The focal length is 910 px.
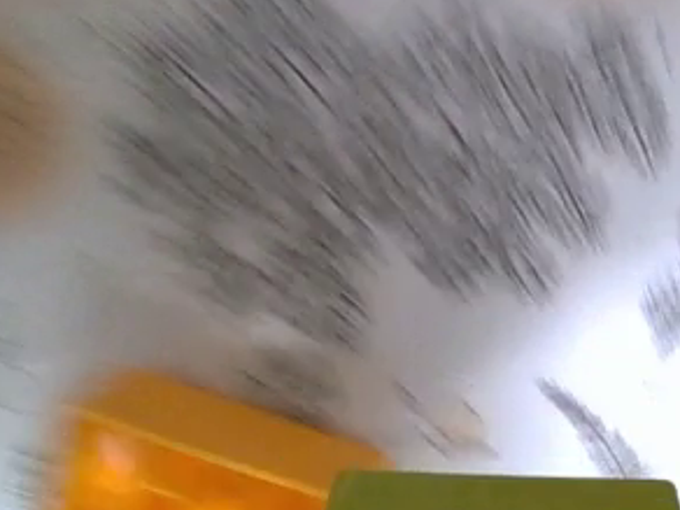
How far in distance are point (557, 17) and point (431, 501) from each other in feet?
0.272

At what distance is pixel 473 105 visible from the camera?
140 mm

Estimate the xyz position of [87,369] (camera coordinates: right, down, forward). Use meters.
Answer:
(-0.042, 0.020, 0.161)

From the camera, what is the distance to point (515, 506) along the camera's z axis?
0.258 ft

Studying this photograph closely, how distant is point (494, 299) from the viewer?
0.144 m

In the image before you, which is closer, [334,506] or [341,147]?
[334,506]

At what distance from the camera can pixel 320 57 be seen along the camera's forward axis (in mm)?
143

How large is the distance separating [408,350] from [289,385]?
0.070 feet

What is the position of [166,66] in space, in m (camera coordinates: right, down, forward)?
(-0.026, -0.029, 0.149)

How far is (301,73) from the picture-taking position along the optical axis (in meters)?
0.144

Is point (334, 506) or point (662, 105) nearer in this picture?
point (334, 506)

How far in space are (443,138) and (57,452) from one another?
0.287 feet

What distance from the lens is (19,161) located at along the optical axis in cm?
15.6

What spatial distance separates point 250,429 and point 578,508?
0.245 ft

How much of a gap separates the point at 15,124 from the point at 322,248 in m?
0.052

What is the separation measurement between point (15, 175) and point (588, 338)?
0.096m

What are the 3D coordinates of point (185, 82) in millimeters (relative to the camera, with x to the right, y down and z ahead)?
(-23, -26, 148)

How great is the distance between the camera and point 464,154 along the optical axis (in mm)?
141

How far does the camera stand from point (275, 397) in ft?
0.509

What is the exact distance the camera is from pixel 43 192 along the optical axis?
15.7 cm
